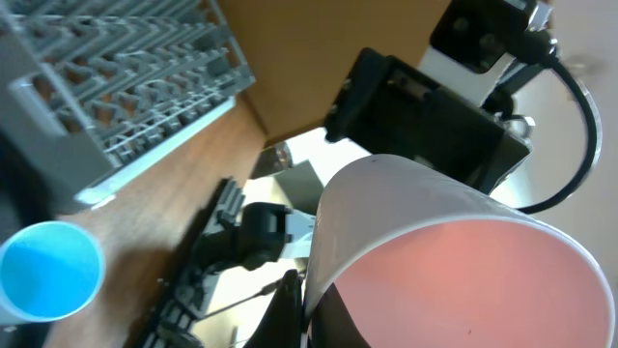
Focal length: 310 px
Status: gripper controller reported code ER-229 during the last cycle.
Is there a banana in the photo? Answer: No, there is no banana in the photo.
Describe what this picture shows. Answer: A pink cup is held very close to the camera, with a blue cup, a grey rack and black robotic equipment behind it on a brown surface.
how far away is the pink cup at column 454, row 261 from the camera in this shot
In centimeters, please. Answer: 11.5 cm
Roughly how far is the spot at pixel column 360, row 123 from the spot at pixel column 78, row 285 in the actual scene in centimeters? Answer: 28.5 cm
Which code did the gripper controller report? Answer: Code ER-229
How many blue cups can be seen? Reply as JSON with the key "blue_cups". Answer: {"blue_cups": 1}
How long would a straight line from the spot at pixel column 55, row 314 to the pink cup at column 454, row 261 be in centimeters? Answer: 31.4 cm
